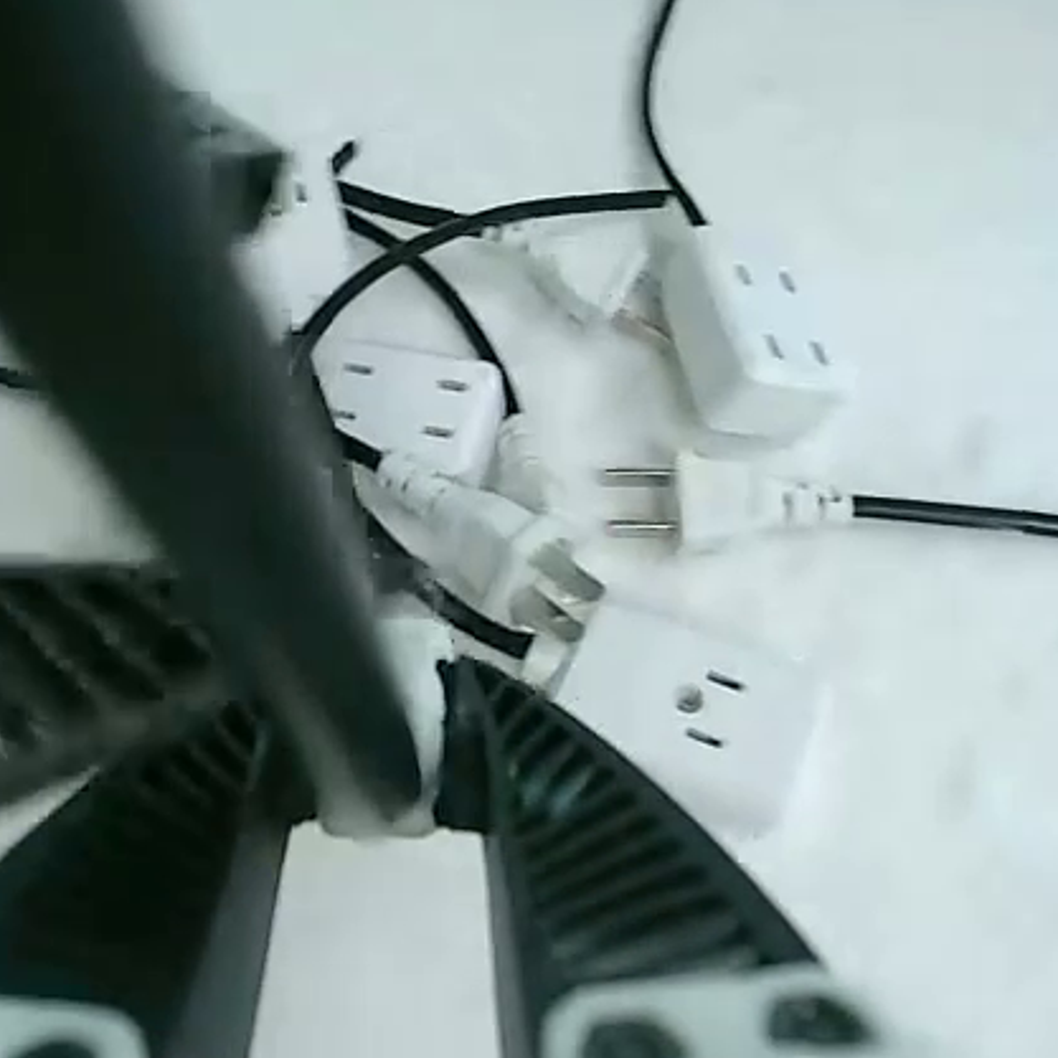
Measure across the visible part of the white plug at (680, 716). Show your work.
Real span: about 4.5 cm
Edges: (561, 672), (801, 762)
Apparent span = sqrt((801 - 561)^2 + (762 - 672)^2) = 256 px
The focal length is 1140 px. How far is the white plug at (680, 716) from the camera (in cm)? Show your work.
Distance from the camera = focal length * real span / apparent span = 1140 * 4.5 / 256 = 20.0 cm
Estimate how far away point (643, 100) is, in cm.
30.0
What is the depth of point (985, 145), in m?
0.294
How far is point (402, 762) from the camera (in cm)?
11.5
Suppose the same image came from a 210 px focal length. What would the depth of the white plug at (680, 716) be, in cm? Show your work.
Distance from the camera = focal length * real span / apparent span = 210 * 4.5 / 256 = 3.7 cm
